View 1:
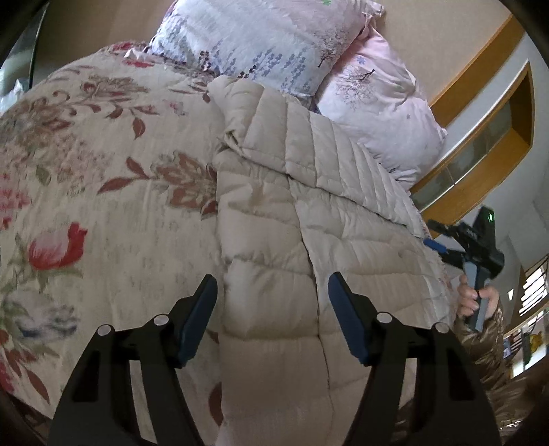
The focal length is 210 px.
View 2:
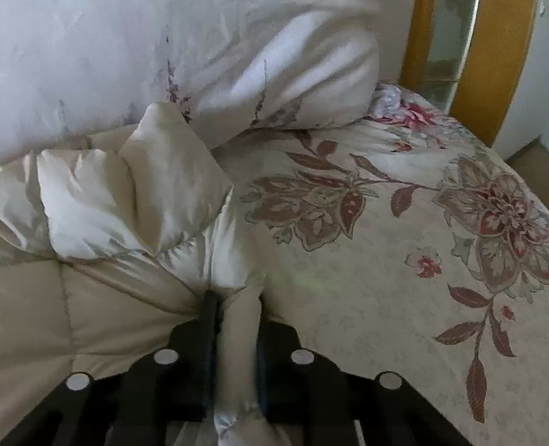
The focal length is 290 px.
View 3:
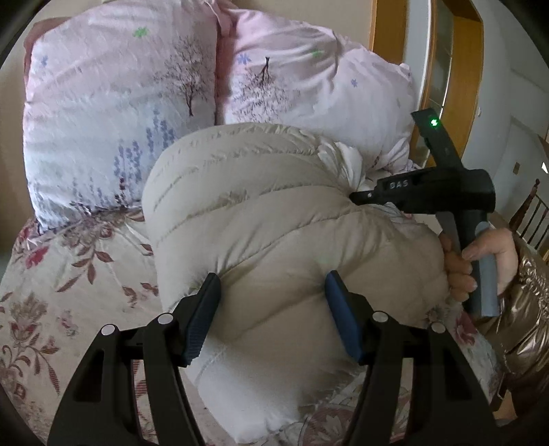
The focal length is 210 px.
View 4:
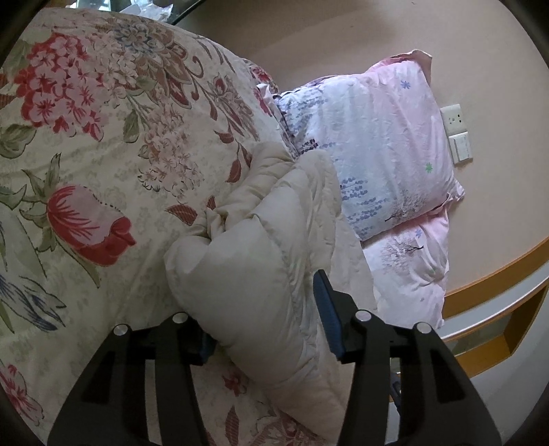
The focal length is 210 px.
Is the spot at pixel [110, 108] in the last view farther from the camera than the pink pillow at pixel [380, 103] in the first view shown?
no

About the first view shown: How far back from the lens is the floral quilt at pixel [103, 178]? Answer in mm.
roughly 112 mm

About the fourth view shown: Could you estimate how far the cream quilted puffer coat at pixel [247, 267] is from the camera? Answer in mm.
roughly 80 mm

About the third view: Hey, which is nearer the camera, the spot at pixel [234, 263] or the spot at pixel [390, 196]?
the spot at pixel [234, 263]

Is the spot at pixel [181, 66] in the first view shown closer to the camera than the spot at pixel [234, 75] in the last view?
no

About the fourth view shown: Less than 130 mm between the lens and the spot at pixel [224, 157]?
no

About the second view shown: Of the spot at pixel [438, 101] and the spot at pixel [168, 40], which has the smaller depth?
the spot at pixel [168, 40]

